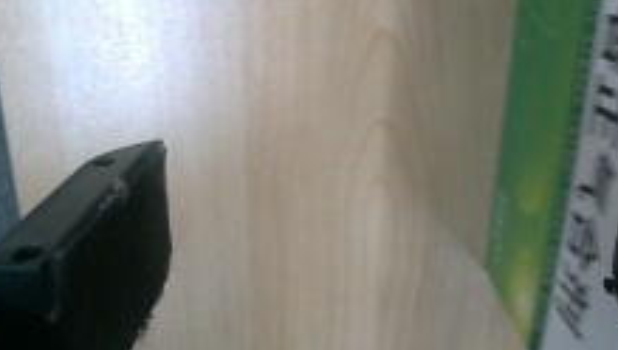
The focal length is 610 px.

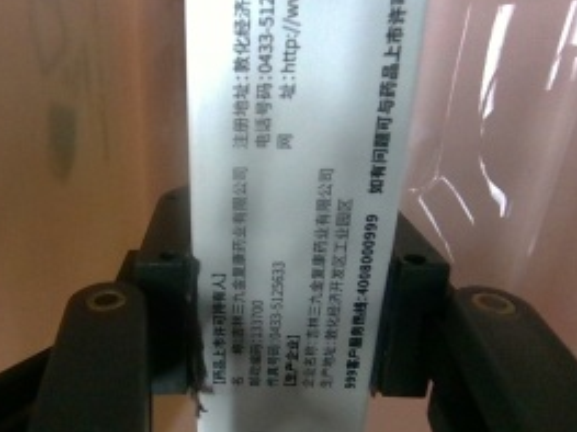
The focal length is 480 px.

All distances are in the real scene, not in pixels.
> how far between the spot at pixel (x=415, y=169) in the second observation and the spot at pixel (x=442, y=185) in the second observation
0.4 inches
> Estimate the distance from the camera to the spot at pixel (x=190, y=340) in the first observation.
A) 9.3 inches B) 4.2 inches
A)
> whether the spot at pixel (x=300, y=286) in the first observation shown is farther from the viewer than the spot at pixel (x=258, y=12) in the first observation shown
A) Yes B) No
A)
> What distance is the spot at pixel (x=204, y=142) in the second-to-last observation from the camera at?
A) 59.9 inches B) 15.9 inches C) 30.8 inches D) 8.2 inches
D)
